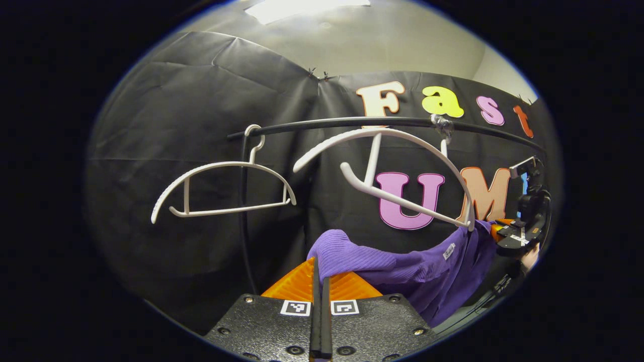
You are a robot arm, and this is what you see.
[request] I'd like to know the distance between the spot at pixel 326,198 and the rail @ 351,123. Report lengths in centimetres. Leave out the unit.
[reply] 62.9
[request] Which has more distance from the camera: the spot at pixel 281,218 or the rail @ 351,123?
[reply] spot at pixel 281,218
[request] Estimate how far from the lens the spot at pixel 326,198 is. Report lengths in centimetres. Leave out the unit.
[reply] 84.3
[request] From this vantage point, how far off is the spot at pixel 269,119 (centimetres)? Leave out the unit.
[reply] 59.8
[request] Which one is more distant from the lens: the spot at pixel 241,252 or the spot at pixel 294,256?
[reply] spot at pixel 294,256
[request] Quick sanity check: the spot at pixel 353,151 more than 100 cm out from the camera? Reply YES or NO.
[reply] NO.
